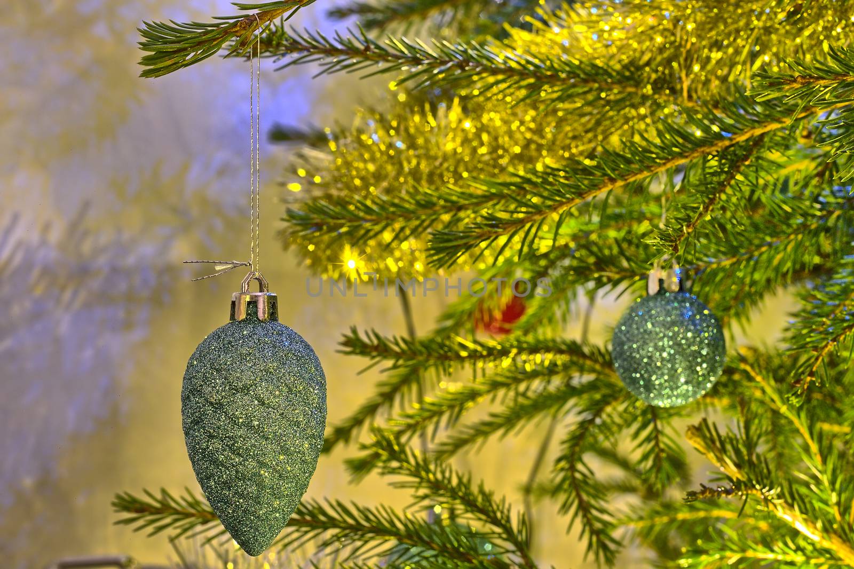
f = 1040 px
Between the green glitter ball ornament located at (x=253, y=419) and point (x=357, y=167), the more distant from the lens is point (x=357, y=167).
In this image, the depth of the pine branch located at (x=601, y=179) is roughly 339 mm.
The picture puts point (x=243, y=388) at a depth of 321 mm.
